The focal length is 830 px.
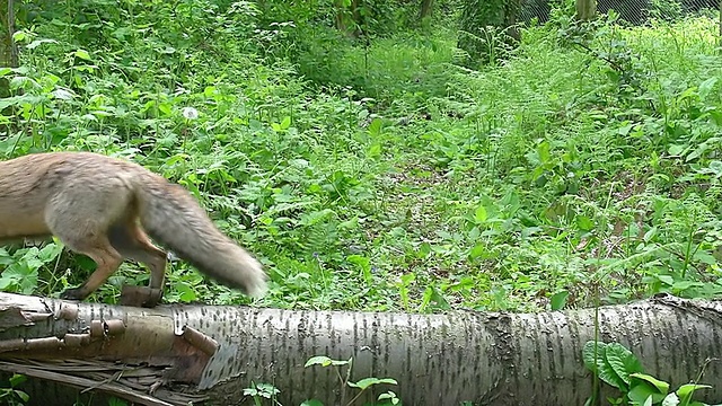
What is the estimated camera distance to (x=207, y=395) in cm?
372

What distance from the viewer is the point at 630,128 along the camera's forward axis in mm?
7250

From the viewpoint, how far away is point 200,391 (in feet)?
12.2

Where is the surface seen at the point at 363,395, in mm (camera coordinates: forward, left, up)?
(3770, -13, -879)

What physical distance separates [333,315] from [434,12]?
76.3ft

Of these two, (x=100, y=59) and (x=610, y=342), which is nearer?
(x=610, y=342)

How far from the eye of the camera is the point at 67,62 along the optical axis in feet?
24.7

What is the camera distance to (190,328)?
3.72 m

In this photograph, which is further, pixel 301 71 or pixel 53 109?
pixel 301 71

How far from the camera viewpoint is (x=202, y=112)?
7.34 metres

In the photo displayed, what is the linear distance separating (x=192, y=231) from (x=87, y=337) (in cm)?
79

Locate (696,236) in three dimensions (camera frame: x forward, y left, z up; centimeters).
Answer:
(525, -214, -21)

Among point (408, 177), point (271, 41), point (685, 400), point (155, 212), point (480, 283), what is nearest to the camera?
point (685, 400)

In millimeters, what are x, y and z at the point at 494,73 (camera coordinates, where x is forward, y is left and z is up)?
(9781, -1585, 1531)

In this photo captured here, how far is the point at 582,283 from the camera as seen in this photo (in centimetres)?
485

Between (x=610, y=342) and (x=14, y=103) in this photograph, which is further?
(x=14, y=103)

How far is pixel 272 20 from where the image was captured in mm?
12664

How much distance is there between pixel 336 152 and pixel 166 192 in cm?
346

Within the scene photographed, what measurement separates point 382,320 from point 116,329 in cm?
122

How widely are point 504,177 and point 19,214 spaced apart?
4.42 metres

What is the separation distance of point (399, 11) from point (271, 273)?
17.7 meters

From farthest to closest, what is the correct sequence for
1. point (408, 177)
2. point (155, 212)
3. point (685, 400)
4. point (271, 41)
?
point (271, 41), point (408, 177), point (155, 212), point (685, 400)

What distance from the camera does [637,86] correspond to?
8258 mm
